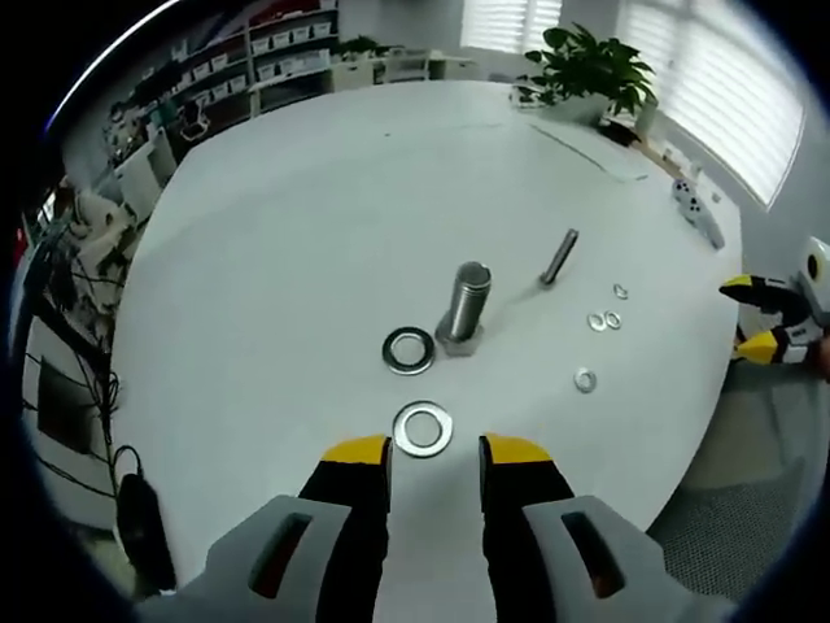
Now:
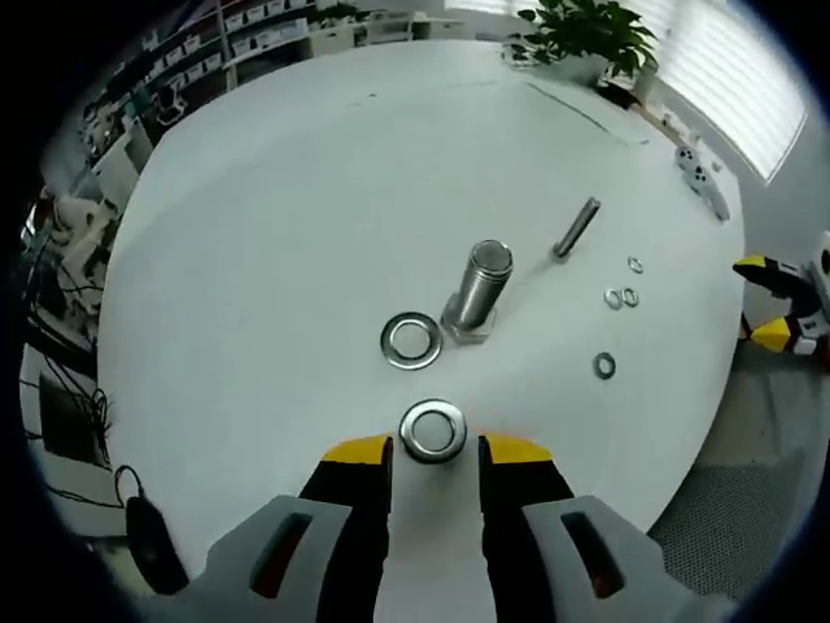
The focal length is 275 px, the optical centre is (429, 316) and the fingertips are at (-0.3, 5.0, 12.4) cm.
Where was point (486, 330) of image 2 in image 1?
[474, 344]
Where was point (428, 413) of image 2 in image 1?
[419, 413]
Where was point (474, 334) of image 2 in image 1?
[463, 346]
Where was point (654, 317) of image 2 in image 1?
[638, 340]
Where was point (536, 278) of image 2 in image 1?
[523, 302]
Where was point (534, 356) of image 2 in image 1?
[518, 369]
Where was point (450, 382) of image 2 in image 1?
[442, 388]
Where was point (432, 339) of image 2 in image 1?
[427, 350]
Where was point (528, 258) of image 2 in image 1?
[516, 286]
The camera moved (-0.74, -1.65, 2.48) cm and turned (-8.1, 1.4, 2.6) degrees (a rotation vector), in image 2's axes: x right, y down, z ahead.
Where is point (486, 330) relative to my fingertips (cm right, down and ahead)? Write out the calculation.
In image 1: (474, 344)
Lens distortion: small
Without the rotation = (474, 344) rotated by (8.1, -1.4, -2.6) degrees = (467, 303)
Parallax in y = 303 - 330 = -27 px
Pixels from centre = 303 - 316 = -13 px
Depth = (focal length * move down - pixels from centre * move ahead) / parallax = (275 * (-1.65) - (-13) * 2.48) / (-27) = (-453.75 - (-32.24)) / (-27) = -421.51 / (-27) = 15.6 cm
Right of the camera = (x - centre x) * depth / focal length = (486 - 429) * 15.6 / 275 = 3.2 cm
Down from the camera = (y - centre y) * depth / focal length = (330 - 316) * 15.6 / 275 = 0.8 cm
From the fingertips = (right, down, depth) - fingertips = (3.2, 0.8, 15.6) - (-0.3, 5.0, 12.4) = (3.5, -4.2, 3.2) cm
Is that point where the fingertips would close? no
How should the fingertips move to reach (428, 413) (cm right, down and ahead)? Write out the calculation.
In image 1: (419, 413)
Lens distortion: small
Without the rotation = (419, 413) rotated by (8.1, -1.4, -2.6) degrees = (416, 372)
Parallax in y = 372 - 413 = -41 px
Pixels from centre = 372 - 316 = 56 px
Depth = (focal length * move down - pixels from centre * move ahead) / parallax = (275 * (-1.65) - 56 * 2.48) / (-41) = (-453.75 - 138.88) / (-41) = -592.63 / (-41) = 14.5 cm
Right of the camera: about 0.0 cm
Down from the camera: about 5.4 cm
From the fingertips = (right, down, depth) - fingertips = (0.0, 5.4, 14.5) - (-0.3, 5.0, 12.4) = (0.3, 0.4, 2.1) cm
Is that point where the fingertips would close? no
